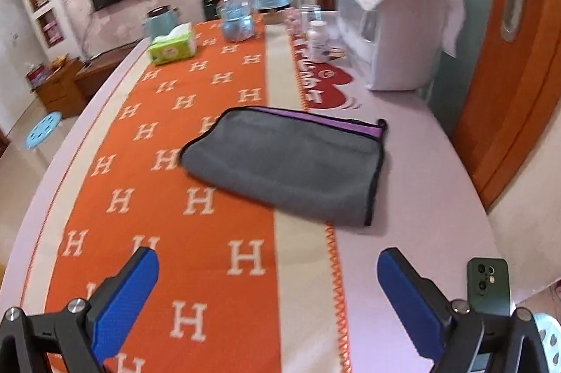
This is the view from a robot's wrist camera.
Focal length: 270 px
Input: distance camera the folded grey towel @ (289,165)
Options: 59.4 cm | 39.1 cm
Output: 39.1 cm
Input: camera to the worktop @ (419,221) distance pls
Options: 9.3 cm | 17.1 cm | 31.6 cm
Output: 31.6 cm
